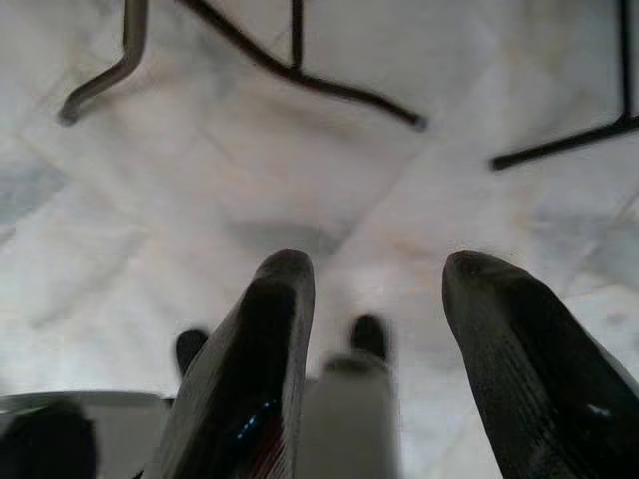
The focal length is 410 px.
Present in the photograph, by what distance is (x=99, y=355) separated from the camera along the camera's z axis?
0.665 metres

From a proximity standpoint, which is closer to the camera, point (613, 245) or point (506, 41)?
point (613, 245)

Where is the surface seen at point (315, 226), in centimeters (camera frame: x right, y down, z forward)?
(-0.7, -1.3, 66.9)

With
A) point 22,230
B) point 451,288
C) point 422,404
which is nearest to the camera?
point 451,288

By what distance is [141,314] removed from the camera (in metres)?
0.668

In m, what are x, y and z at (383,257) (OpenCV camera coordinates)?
(0.105, 0.039, 0.653)

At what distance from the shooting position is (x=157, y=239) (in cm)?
68.5

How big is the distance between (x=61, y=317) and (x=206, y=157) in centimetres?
37.0

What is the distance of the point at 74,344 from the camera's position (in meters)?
0.671

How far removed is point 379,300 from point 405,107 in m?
0.336

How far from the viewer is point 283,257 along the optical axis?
101mm

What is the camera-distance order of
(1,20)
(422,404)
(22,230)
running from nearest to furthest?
(422,404), (22,230), (1,20)

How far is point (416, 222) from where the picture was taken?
0.655 meters

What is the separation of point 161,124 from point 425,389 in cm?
65.7

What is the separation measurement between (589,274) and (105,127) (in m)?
0.890

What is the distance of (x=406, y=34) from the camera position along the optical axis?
0.767m

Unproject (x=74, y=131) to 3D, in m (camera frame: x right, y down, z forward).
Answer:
(-0.471, -0.197, 0.766)

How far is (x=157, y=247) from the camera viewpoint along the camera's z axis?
2.238 feet

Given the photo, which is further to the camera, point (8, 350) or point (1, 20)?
point (1, 20)

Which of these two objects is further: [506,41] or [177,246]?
[506,41]

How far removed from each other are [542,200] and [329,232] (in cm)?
35.3

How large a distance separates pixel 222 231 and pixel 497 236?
17.88 inches

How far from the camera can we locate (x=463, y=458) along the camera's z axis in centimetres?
61.1
